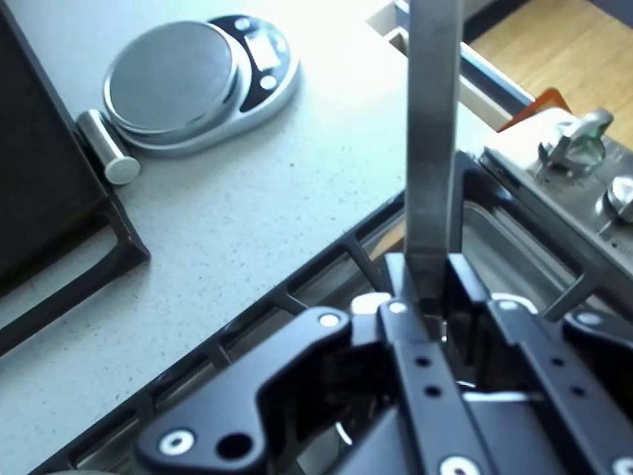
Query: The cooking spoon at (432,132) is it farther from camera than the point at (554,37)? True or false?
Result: False
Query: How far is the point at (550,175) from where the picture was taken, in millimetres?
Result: About 395 mm
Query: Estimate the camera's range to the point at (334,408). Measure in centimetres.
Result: About 12.2 cm
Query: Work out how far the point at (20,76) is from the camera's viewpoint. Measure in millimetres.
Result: About 560 mm
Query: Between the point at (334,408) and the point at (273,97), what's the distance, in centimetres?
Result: About 41.3 cm
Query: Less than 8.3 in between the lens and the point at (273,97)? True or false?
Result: False
